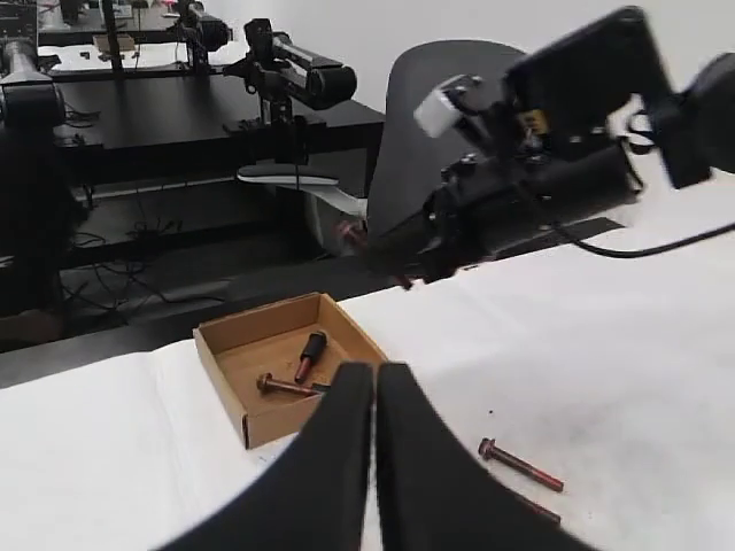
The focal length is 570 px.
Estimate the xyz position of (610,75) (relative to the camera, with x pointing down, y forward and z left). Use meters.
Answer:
(-0.102, 0.332, -0.140)

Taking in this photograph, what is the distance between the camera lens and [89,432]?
0.517m

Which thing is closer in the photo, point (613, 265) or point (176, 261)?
point (613, 265)

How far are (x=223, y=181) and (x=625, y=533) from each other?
2781 mm

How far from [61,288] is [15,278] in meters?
0.564

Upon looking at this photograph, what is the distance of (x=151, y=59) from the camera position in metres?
2.161

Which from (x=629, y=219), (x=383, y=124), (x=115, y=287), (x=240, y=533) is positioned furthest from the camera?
(x=115, y=287)

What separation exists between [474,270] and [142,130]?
989 mm

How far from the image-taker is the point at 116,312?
195.0 cm

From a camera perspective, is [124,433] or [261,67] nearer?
[124,433]

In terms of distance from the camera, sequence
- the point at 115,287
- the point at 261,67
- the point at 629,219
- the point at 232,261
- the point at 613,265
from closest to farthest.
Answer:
the point at 613,265, the point at 629,219, the point at 261,67, the point at 115,287, the point at 232,261

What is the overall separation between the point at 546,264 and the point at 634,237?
0.647 ft

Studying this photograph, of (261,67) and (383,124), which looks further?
(383,124)

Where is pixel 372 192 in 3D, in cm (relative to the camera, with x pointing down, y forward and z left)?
(-14.8, 142.7, -1.0)

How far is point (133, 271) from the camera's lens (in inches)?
86.54

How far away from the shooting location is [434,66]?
127.6cm

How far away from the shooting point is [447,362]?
0.621 metres

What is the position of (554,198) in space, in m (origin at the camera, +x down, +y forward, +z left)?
(-0.033, 0.356, -0.116)

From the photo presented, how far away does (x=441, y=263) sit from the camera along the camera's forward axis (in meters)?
0.374

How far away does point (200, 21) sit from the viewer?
1803 mm

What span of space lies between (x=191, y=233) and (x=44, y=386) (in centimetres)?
185.9

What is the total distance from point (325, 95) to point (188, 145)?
15.03 inches

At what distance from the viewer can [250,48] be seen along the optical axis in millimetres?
1430
